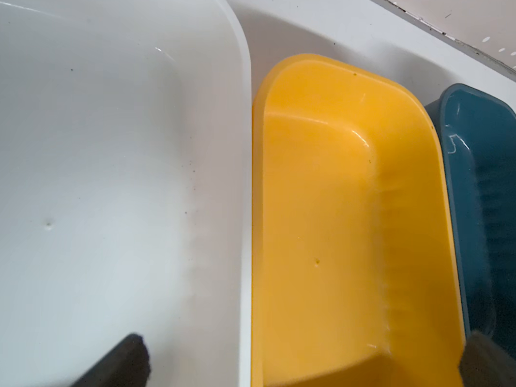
The left/right displacement of the white container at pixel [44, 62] relative to the tool tip is 5 inches left.
For the fingertips to be even with the white container, the arm must advance 5 inches.
To bring the tool in line with the yellow tub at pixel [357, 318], nudge it right.
The axial distance from the jaws to the yellow tub is 5 inches.
